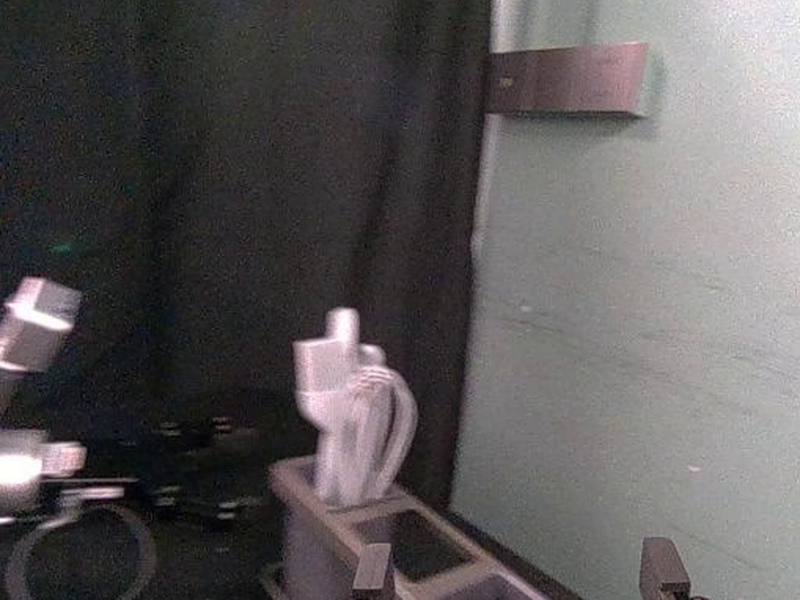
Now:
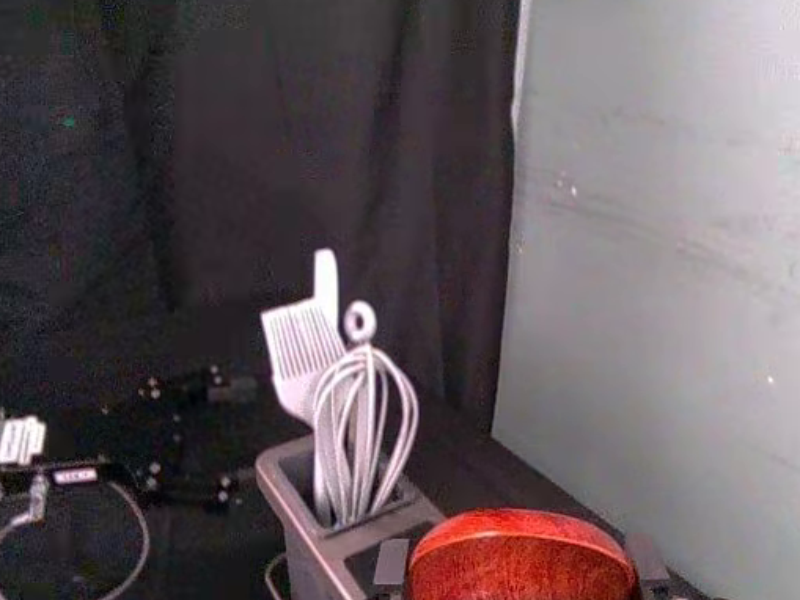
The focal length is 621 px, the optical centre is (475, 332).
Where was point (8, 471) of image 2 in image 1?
[51, 482]
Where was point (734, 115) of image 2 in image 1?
[654, 248]
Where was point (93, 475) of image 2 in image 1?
[119, 492]
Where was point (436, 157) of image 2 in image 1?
[408, 274]
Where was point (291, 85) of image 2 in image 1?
[291, 205]
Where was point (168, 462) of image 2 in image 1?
[183, 484]
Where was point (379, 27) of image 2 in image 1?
[369, 165]
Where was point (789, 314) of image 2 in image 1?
[705, 411]
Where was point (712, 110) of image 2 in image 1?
[637, 244]
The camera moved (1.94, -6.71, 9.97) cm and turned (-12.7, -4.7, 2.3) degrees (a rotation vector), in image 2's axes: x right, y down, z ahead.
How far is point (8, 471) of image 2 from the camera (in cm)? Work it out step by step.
Match in image 1: (51, 482)
Lens distortion: small
Without the rotation = (51, 482) rotated by (12.7, 4.7, -2.3) degrees = (136, 352)
Parallax in x = 136 - 8 = 128 px
Pixels from centre = 136 - 475 = -339 px
Depth = (focal length * move right - pixels from centre * move ahead) / parallax = (621 * 1.94 - (-339) * 9.97) / 128 = (1204.74 - (-3379.83)) / 128 = 4584.57 / 128 = 35.8 cm
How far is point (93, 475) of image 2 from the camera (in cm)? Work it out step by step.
Match in image 1: (119, 492)
Lens distortion: small
Without the rotation = (119, 492) rotated by (12.7, 4.7, -2.3) degrees = (197, 359)
Parallax in y = 359 - 475 = -116 px
Pixels from centre = 359 - 332 = 27 px
Depth = (focal length * move down - pixels from centre * move ahead) / parallax = (621 * (-6.71) - 27 * 9.97) / (-116) = (-4166.91 - 269.19) / (-116) = -4436.1 / (-116) = 38.2 cm
